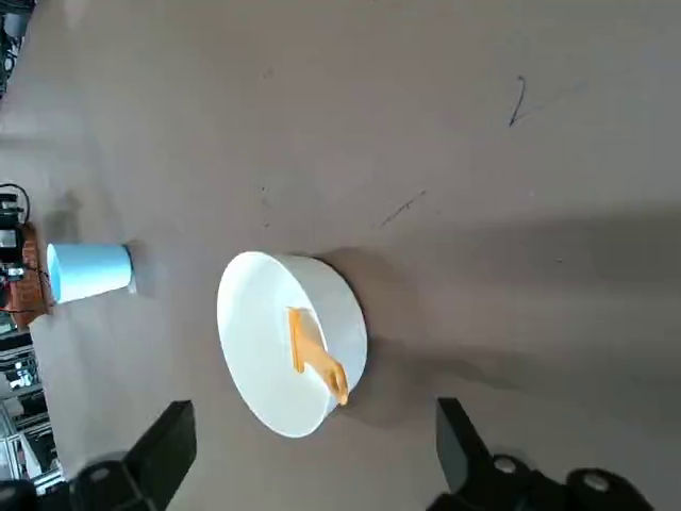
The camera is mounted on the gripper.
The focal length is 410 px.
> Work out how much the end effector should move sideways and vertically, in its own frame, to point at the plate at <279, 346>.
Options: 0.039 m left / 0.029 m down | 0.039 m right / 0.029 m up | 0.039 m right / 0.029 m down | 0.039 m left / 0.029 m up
0.039 m left / 0.029 m down
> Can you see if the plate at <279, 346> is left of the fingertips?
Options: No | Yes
Yes
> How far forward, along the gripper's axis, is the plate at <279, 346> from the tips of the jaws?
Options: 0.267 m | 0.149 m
0.149 m
